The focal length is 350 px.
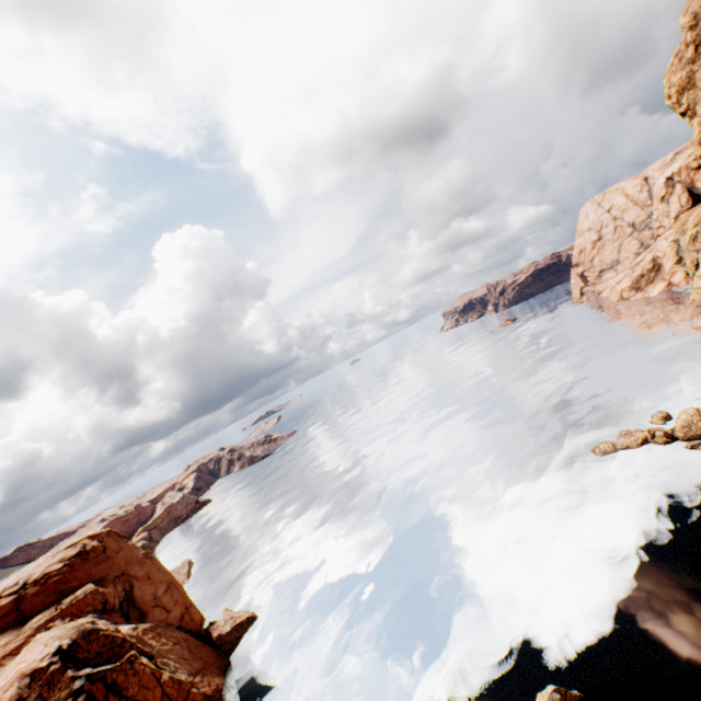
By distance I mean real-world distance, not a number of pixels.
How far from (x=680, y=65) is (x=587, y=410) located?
134ft

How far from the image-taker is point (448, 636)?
28.9 meters

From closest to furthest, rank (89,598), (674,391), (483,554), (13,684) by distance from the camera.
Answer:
(13,684), (483,554), (89,598), (674,391)

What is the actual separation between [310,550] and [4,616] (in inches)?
1362

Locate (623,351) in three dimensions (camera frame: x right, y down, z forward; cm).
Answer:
(4871, 10, 6247)

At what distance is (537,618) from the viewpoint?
26.7m

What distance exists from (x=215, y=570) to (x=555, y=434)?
208 feet

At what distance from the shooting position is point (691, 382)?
4384 cm

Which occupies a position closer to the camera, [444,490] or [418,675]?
[418,675]

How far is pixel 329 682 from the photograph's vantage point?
30.7m

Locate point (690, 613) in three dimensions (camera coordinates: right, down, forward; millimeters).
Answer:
(21392, 16570, 22047)

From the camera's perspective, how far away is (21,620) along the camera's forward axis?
121 feet

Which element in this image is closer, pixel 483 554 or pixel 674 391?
pixel 483 554

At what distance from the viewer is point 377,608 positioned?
1410 inches

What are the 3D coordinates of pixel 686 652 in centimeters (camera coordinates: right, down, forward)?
(1959, 1761, 2045)

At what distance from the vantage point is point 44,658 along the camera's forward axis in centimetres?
2620

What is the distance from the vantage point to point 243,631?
43000 millimetres

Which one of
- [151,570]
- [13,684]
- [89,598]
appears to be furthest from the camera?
[151,570]

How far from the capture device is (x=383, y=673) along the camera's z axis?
28.9 meters

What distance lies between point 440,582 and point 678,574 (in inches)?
741

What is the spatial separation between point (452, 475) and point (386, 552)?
51.0 feet

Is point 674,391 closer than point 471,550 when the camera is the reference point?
No

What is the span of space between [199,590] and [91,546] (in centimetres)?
2342
